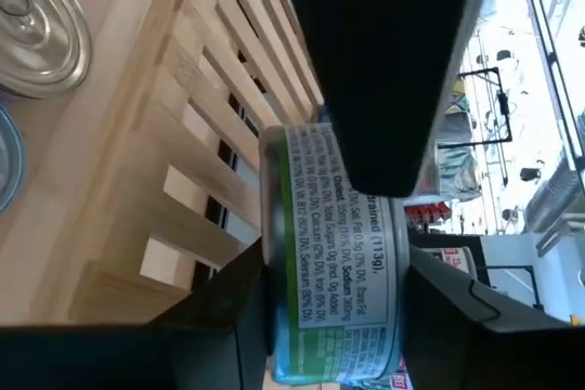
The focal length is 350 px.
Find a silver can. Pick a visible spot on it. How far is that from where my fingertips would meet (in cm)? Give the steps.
Where the fingertips would meet: at (322, 253), depth ≈ 10.9 cm
Silver can: at (336, 247), depth ≈ 8.7 cm
Ahead = object depth − fingertip depth = 8.7 − 10.9 = -2.2 cm
Right of the fingertips ≈ 0.1 cm
Down from the fingertips ≈ -0.5 cm
Total distance = √(ahead² + right² + down²) = √((-2.2)² + 0.1² + (-0.5)²) = 2.3 cm
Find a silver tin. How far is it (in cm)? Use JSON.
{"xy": [15, 41], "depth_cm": 19.2}
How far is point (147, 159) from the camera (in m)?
0.11
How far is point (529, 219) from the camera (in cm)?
334.4
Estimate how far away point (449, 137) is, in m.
3.42
